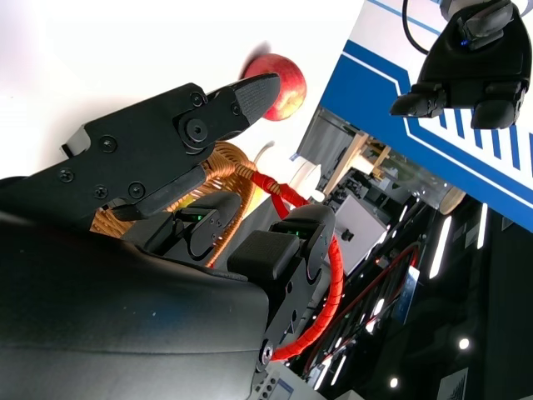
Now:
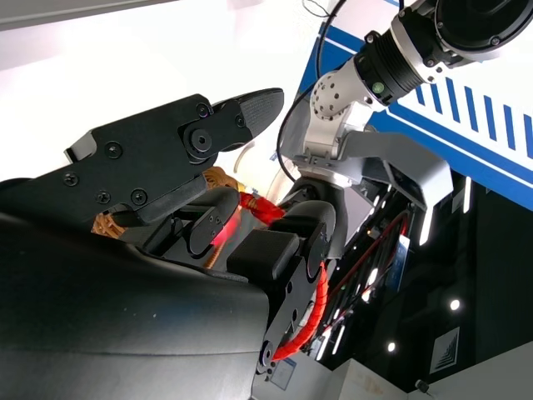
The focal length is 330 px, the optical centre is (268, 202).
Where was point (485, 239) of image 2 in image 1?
[499, 278]
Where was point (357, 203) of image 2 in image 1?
[367, 225]
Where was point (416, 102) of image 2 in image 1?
[438, 124]
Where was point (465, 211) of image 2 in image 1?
[479, 246]
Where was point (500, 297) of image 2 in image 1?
[513, 340]
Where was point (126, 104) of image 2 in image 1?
[153, 65]
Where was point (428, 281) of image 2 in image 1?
[436, 316]
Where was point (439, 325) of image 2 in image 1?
[446, 364]
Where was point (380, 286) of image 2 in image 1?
[385, 317]
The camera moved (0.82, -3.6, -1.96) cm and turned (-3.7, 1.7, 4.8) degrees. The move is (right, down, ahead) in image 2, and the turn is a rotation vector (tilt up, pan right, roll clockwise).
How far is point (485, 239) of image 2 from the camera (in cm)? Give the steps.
Same point in image 1: (499, 278)
Lens distortion: small
Without the rotation = (499, 278) rotated by (3.7, -1.7, -4.8) degrees = (487, 236)
Disparity in y = 236 - 239 = -3 px, too small to triangulate
Depth ≈ 363.7 cm
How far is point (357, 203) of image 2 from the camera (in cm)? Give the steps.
Same point in image 1: (367, 225)
Lens distortion: small
Without the rotation = (367, 225) rotated by (3.7, -1.7, -4.8) degrees = (357, 196)
Disparity in y = 196 - 203 = -7 px, too small to triangulate
Depth ≈ 177.4 cm
